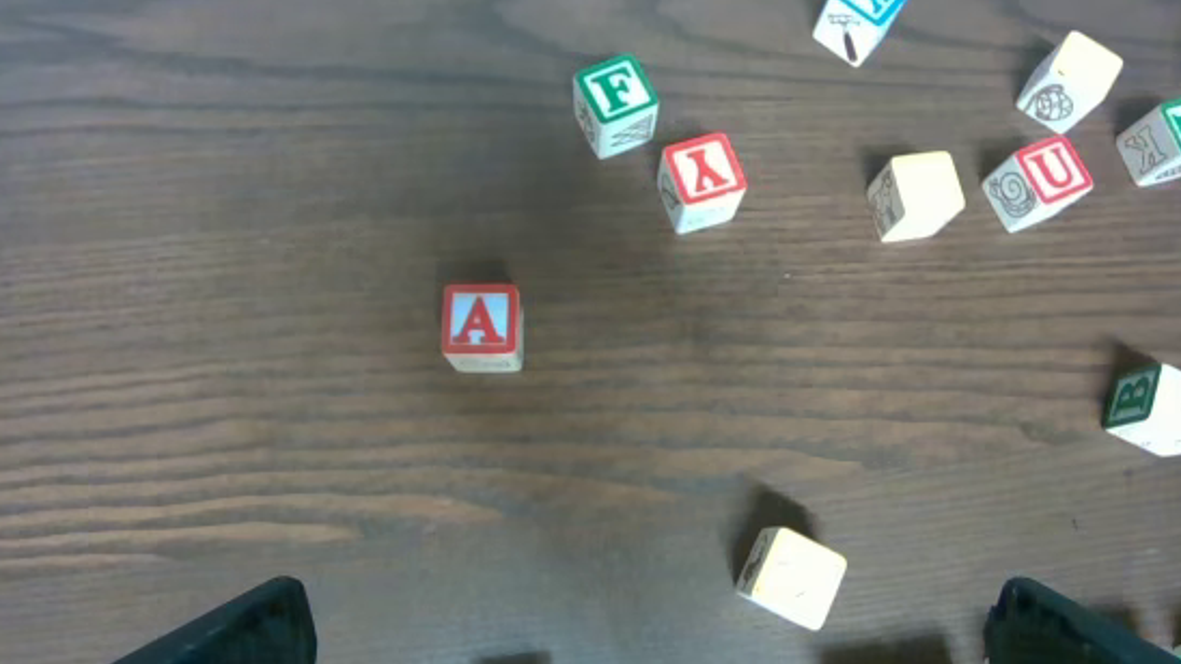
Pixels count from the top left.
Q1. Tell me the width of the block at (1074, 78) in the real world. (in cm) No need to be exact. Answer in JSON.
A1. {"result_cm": 3}

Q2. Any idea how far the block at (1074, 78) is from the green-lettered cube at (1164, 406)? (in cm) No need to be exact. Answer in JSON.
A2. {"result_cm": 16}

